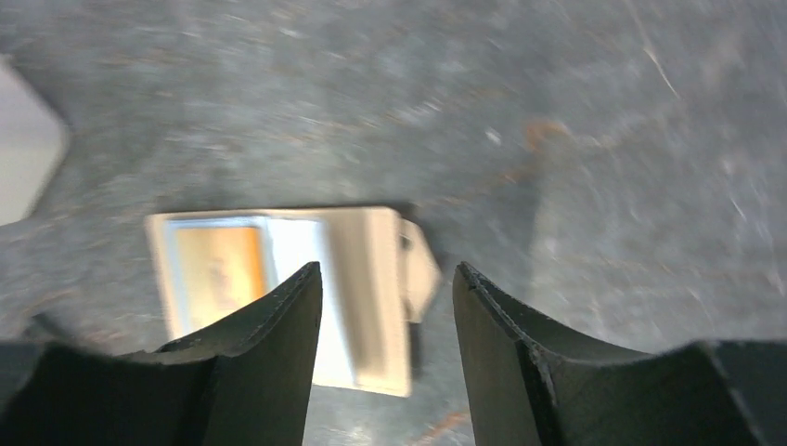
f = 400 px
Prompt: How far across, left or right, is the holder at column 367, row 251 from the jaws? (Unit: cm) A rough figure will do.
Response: For the holder at column 367, row 251: 1 cm to the left.

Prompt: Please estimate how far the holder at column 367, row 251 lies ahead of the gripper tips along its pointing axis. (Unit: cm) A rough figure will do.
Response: Approx. 4 cm.

